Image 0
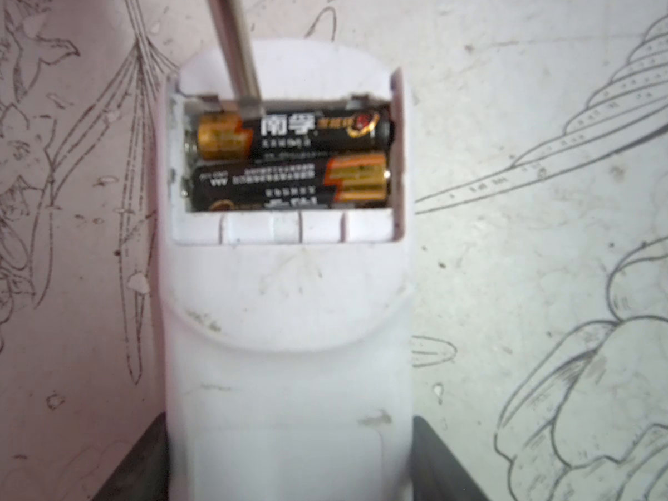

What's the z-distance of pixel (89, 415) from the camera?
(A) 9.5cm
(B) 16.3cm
A
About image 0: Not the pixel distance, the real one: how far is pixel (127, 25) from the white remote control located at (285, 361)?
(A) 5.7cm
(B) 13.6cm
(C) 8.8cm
C
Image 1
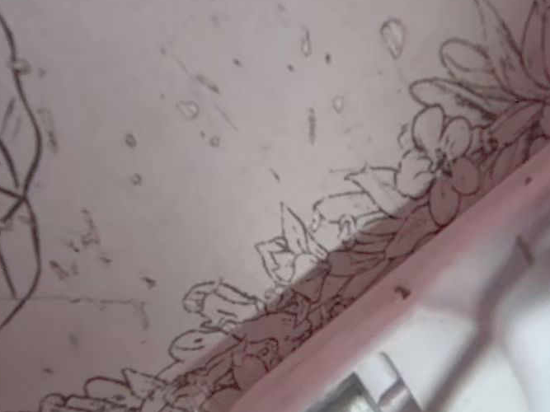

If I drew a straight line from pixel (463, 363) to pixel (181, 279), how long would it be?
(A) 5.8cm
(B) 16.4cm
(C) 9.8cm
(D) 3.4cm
A
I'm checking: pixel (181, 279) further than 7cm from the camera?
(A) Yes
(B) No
A
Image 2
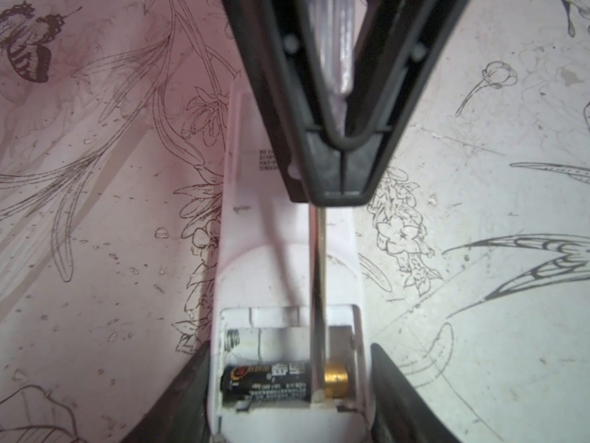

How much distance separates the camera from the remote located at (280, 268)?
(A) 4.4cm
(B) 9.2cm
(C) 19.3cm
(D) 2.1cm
B
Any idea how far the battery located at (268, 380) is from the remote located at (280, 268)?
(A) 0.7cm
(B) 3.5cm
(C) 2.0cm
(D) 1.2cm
B
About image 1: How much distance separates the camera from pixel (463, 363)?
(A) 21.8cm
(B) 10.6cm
B
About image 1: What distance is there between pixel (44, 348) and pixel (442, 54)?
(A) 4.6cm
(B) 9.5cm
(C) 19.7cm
B
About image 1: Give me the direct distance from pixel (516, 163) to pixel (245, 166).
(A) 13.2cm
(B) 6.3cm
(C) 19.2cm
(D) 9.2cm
B
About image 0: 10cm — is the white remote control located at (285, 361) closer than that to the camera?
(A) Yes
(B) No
A
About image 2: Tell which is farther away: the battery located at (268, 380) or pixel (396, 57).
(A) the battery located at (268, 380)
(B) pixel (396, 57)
A
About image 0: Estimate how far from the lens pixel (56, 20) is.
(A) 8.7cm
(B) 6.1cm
A
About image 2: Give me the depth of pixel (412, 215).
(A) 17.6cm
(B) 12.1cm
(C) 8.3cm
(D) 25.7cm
B
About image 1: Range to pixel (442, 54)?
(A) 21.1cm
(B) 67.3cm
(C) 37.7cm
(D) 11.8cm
D
